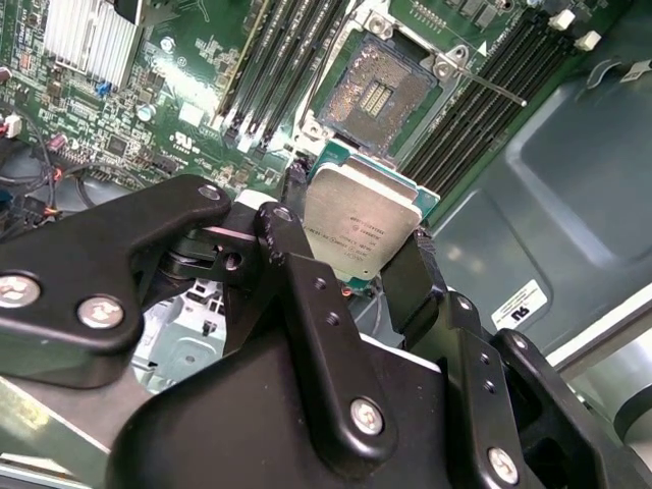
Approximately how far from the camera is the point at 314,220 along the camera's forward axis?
0.145 meters

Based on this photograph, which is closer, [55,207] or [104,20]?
[104,20]

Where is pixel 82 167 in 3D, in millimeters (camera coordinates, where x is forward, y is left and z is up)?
(270, 164, 51)

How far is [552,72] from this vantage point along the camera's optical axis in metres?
0.237

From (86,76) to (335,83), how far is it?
0.152 metres

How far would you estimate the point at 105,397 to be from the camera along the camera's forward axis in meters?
0.060

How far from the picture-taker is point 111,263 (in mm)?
70

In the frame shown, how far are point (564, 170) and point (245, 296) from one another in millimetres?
192

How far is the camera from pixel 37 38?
0.230 meters

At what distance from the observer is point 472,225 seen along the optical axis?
0.263 meters

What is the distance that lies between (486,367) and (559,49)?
21.7 centimetres

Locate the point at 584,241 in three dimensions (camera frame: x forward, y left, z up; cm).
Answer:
(18.4, -11.9, 0.0)

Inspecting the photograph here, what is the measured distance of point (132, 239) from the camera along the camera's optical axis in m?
0.078

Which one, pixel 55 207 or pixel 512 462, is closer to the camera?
pixel 512 462

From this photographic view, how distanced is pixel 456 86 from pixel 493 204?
76 mm

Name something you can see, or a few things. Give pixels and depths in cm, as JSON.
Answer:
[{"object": "green motherboard", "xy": [174, 153], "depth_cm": 27.1}, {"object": "cpu", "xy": [362, 218], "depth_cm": 14.5}]

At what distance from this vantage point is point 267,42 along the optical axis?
22.9 centimetres

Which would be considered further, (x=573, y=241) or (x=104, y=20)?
(x=104, y=20)
